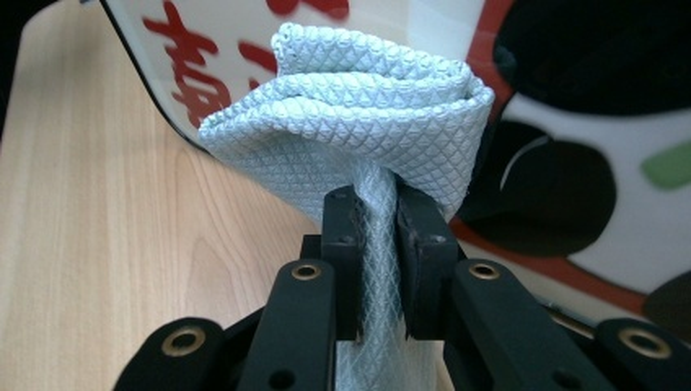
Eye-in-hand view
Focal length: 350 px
- Say which is nearer to the lens: pixel (157, 219) or pixel (41, 189).
- pixel (157, 219)
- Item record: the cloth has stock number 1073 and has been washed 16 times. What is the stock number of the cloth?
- The cloth's stock number is 1073.
- Find the distance between pixel (154, 21) and the camera. (Unit: centimeters)
- 12.9 centimetres
- what depth is pixel (204, 64) at
(Unit: centimeters)
- 12.8 centimetres
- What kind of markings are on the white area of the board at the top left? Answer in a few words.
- Red written characters
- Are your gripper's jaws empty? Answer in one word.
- No
- Tell me the distance from the viewpoint to the folded pale-blue waffle-textured cloth at (359, 123). (Unit: centimeters)
- 8.1 centimetres
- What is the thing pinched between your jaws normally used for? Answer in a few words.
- Wiping and cleaning surfaces
